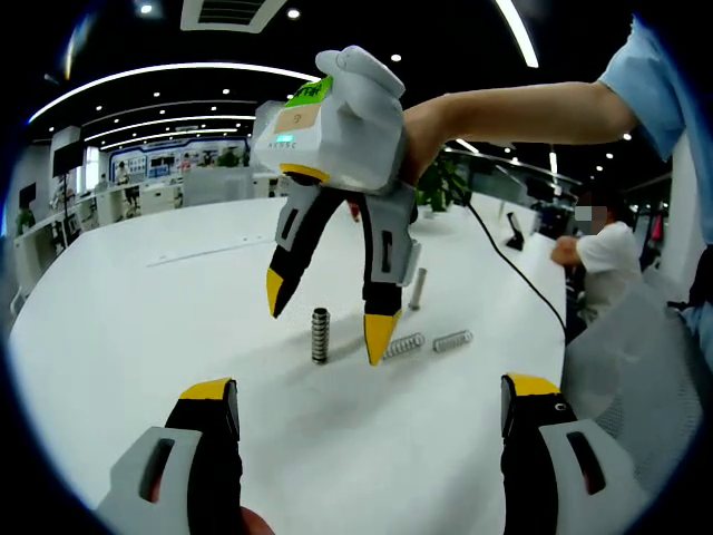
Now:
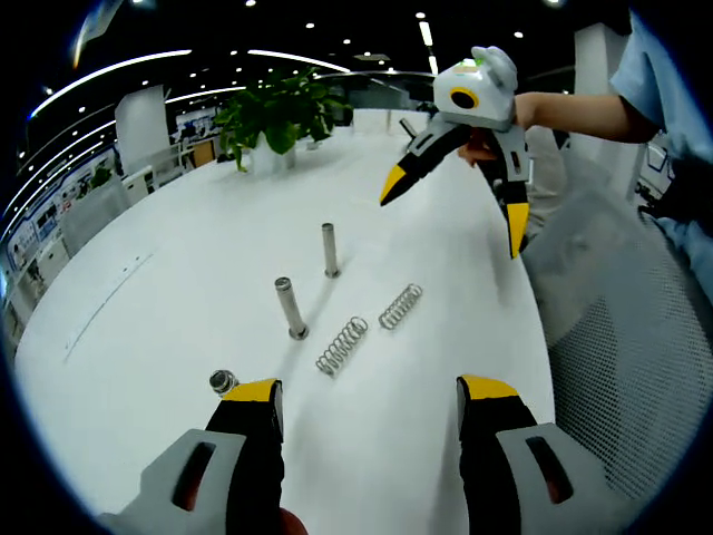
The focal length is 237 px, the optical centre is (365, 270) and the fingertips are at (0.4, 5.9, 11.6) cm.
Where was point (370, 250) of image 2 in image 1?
[447, 303]
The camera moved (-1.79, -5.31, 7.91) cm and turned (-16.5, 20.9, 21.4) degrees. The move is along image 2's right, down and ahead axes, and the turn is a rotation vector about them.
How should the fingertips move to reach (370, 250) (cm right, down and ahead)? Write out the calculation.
Match in image 1: (447, 303)
Lens distortion: small
Corrected for the turn = (447, 303) rotated by (16.5, -20.9, -21.4) degrees = (353, 220)
Parallax in y = 220 - 250 = -30 px
Pixels from centre = 220 - 270 = -50 px
Depth = (focal length * move down - pixels from centre * move ahead) / parallax = (237 * (-5.31) - (-50) * 7.91) / (-30) = (-1258.47 - (-395.5)) / (-30) = -862.97 / (-30) = 28.8 cm
Right of the camera = (x - centre x) * depth / focal length = (370 - 365) * 28.8 / 237 = 0.6 cm
Down from the camera = (y - centre y) * depth / focal length = (250 - 270) * 28.8 / 237 = -2.4 cm
Offset = (right, down, depth) - fingertips = (0.6, -2.4, 28.8) - (0.4, 5.9, 11.6) = (0.2, -8.3, 17.2) cm
Between the fingers? no
